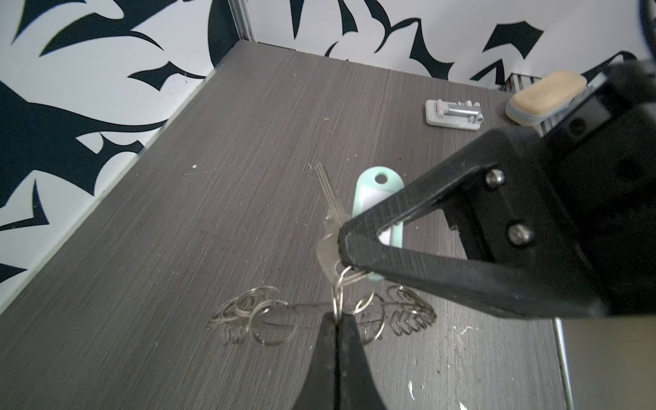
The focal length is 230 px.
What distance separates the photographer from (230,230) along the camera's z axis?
362 mm

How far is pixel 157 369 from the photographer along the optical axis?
275 mm

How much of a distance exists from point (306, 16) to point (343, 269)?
696 mm

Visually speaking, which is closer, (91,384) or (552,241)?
(552,241)

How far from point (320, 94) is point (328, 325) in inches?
20.32

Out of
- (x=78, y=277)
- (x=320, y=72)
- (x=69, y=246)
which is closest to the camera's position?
(x=78, y=277)

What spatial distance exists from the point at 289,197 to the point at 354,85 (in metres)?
0.315

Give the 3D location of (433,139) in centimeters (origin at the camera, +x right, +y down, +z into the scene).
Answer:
(19.8, -10.7, 46.5)

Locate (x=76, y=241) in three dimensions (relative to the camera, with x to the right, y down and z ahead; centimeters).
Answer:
(-39.6, 6.5, 34.9)

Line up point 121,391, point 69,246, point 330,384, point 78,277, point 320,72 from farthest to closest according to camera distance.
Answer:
1. point 320,72
2. point 69,246
3. point 78,277
4. point 121,391
5. point 330,384

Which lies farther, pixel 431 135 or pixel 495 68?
pixel 495 68

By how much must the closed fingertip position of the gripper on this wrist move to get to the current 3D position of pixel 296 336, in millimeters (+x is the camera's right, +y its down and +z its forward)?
(-50, 117, 199)

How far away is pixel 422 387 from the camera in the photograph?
27.1 cm

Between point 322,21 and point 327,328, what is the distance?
0.702 meters

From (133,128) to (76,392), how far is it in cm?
38.6

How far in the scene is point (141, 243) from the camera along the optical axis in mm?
349

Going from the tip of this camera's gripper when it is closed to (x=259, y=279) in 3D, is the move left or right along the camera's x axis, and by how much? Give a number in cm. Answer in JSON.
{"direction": "left", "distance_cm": 10.8}

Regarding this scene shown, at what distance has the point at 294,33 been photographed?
2.104 ft

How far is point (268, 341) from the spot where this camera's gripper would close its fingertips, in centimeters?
24.6

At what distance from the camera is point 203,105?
1.638 feet

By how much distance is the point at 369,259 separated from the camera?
8.5cm

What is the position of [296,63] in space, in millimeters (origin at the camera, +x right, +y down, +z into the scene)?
(-102, -318, 584)

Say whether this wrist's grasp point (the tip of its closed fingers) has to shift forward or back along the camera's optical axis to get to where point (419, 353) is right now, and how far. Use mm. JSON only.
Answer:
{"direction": "forward", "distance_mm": 193}

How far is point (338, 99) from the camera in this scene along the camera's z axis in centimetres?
51.8

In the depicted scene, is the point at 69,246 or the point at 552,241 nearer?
the point at 552,241

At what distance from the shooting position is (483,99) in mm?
528

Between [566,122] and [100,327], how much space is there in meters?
0.478
